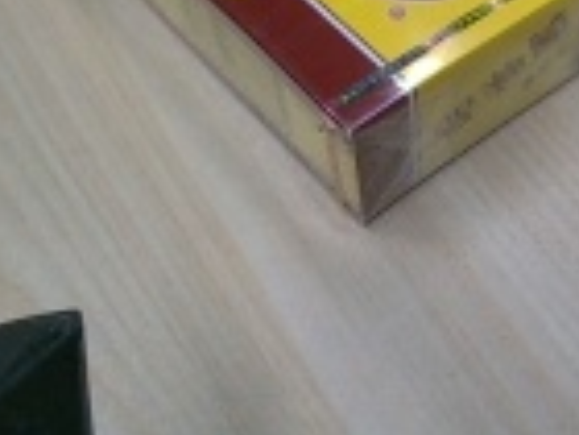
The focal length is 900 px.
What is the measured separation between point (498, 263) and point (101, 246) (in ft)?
0.213

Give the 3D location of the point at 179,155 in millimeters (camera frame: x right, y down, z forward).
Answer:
(-18, -10, 161)

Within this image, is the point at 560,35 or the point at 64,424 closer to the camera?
the point at 64,424

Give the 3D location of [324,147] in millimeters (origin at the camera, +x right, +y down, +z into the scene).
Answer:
(6, -11, 138)

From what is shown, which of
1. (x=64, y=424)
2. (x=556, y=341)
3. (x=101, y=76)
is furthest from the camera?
(x=101, y=76)

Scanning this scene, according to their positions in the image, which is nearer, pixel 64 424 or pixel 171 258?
pixel 64 424

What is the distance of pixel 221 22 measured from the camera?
0.145 metres

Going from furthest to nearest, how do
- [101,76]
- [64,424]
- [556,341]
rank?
[101,76] > [556,341] > [64,424]

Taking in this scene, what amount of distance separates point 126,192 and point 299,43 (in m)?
0.043

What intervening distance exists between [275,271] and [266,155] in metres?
0.023

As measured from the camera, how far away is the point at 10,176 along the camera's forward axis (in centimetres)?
16.5

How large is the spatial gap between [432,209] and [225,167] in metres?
0.036

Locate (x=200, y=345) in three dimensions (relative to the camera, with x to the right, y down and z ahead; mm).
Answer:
(-13, 20, 140)

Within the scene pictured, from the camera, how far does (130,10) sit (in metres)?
0.181

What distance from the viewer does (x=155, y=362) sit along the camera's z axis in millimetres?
140

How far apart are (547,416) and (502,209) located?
36 millimetres

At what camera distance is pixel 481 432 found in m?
0.125

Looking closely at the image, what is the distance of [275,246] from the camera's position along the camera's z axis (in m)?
0.147

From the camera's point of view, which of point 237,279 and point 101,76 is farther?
point 101,76

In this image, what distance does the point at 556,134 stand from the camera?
0.149 meters

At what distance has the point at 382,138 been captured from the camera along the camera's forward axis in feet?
0.433

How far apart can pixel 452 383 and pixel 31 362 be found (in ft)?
0.223

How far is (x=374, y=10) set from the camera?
136 mm
